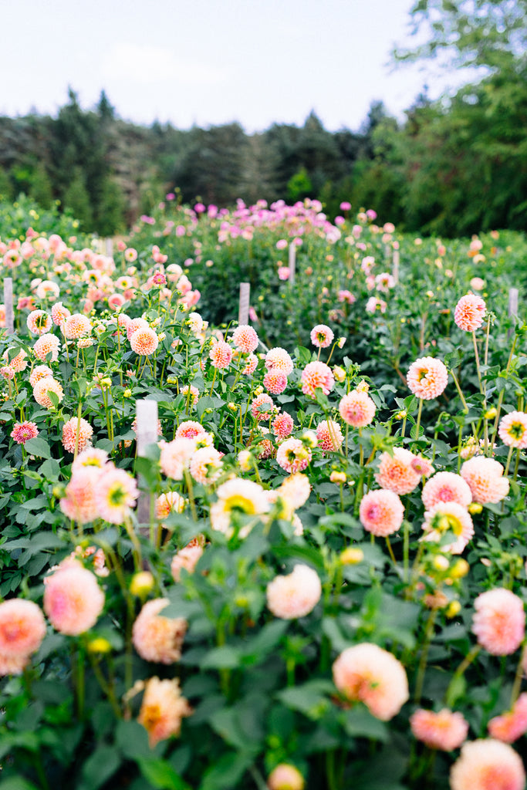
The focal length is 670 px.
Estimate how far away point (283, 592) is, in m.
0.934
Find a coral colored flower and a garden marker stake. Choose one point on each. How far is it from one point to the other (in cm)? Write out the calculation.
Coral colored flower: at (372, 680), depth ≈ 85.9 cm
Garden marker stake: at (143, 442), depth ≈ 121.5 cm
Offset in the image plane ≈ 45.1 cm
Depth offset = 121.5 - 85.9 = 35.6 cm
Distance = √(offset in the image plane² + depth offset²) = √(45.1² + 35.6²) = 57.5 cm
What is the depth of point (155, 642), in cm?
95.2
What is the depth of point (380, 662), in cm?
86.2
